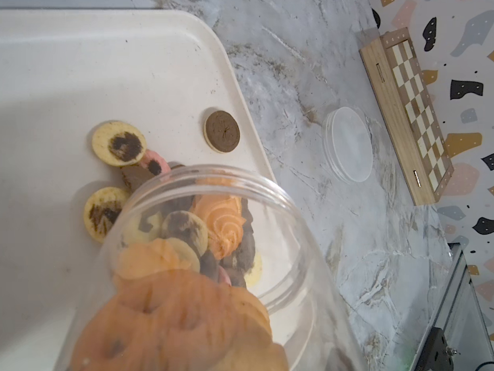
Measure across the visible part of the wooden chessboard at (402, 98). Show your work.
Actual size ≈ 23.3 cm
Edges: (382, 36), (437, 201)
Apparent size = √((437 − 382)² + (201 − 36)²) = 174 px
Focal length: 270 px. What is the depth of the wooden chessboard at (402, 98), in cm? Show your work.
Depth = focal length × actual size ÷ apparent size = 270 × 23.3 ÷ 174 = 36.2 cm
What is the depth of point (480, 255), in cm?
50.3
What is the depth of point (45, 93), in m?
0.146
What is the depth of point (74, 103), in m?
0.153
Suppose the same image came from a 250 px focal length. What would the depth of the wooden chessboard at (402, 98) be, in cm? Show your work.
Depth = focal length × actual size ÷ apparent size = 250 × 23.3 ÷ 174 = 33.5 cm
